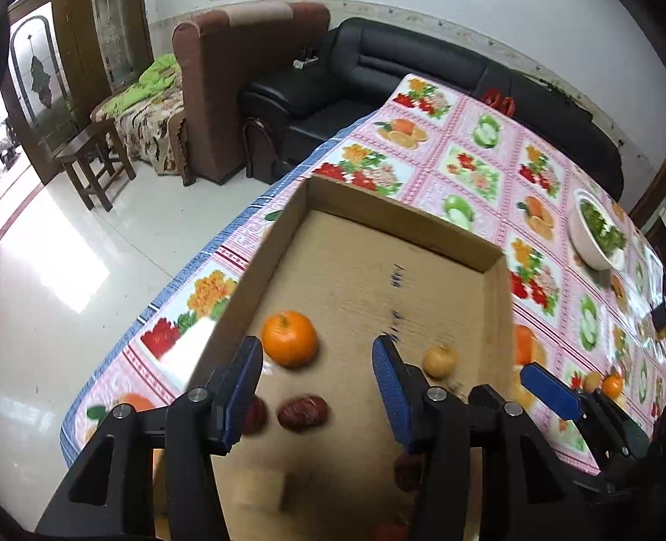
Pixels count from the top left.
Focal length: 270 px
Relative to the camera, the surface at column 347, row 147 sits at a depth of 33 cm.
The camera is separated from the surface at column 298, row 305 by 20 cm.
The depth of the surface at column 122, row 161 is 124 cm.
Seen from the camera, the surface at column 406, row 216 lies further off than the surface at column 411, row 406 by about 16 cm.
Between the surface at column 347, row 165 and the surface at column 381, row 60, the one closer to the camera is the surface at column 347, row 165.
